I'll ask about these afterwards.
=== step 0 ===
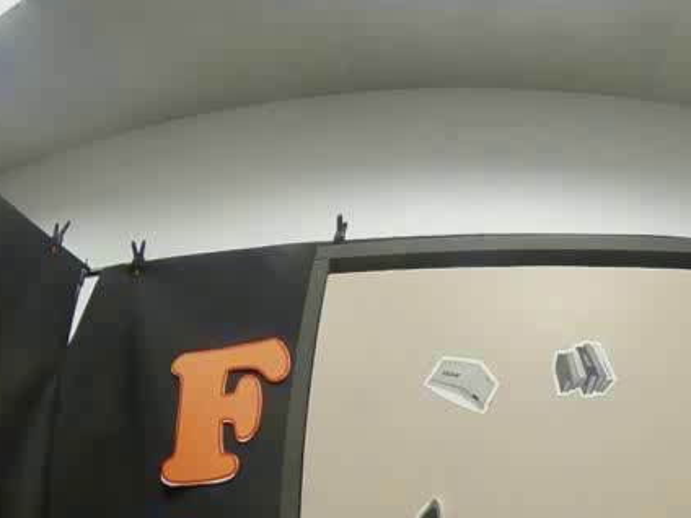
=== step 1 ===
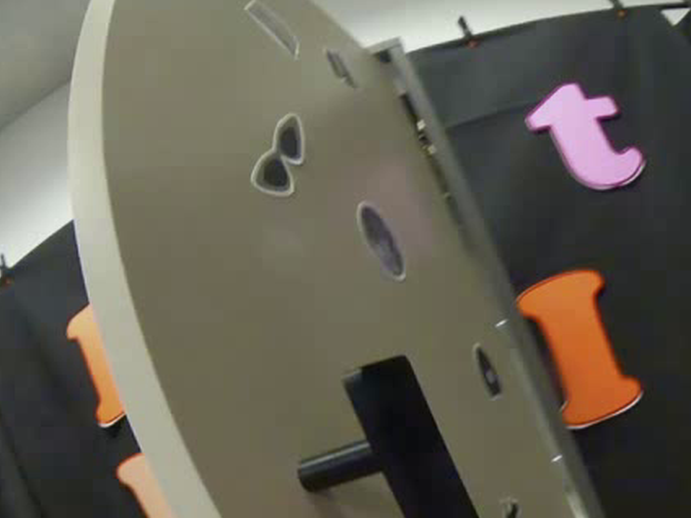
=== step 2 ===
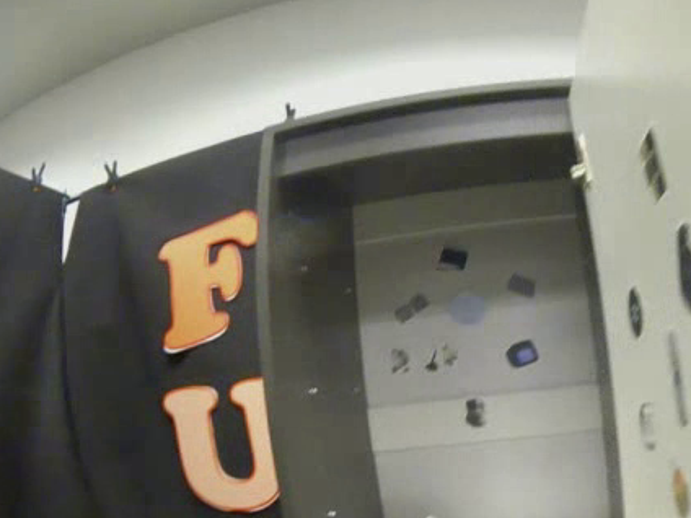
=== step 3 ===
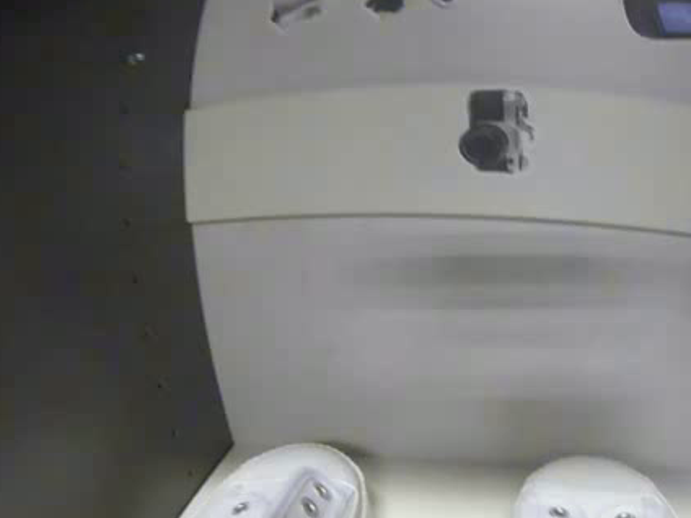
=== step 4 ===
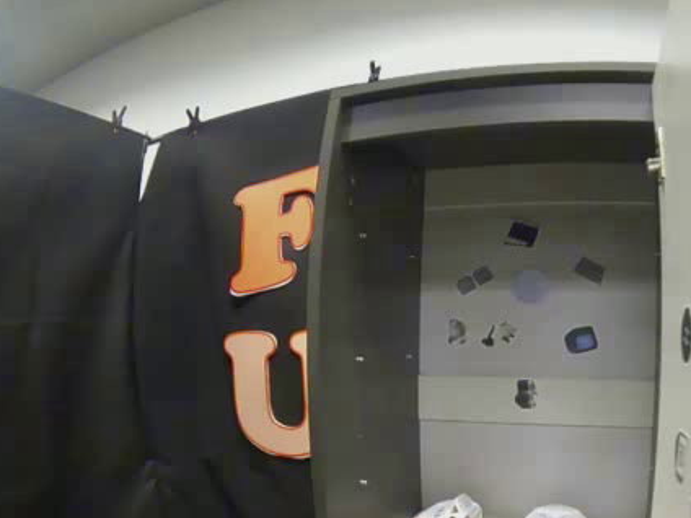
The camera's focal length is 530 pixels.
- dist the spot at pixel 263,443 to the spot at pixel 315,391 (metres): 0.608
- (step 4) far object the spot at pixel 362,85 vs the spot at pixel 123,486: spot at pixel 123,486
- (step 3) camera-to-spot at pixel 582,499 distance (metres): 0.181
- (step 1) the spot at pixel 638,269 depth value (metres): 0.820
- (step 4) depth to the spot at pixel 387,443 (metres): 0.638
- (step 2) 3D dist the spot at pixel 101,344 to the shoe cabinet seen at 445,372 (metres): 0.868
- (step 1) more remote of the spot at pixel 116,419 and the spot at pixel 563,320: spot at pixel 116,419
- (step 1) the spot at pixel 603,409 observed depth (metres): 0.776
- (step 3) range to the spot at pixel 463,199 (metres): 0.240
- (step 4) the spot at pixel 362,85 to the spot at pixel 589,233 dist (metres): 0.389
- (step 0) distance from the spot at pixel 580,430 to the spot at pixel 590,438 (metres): 0.010
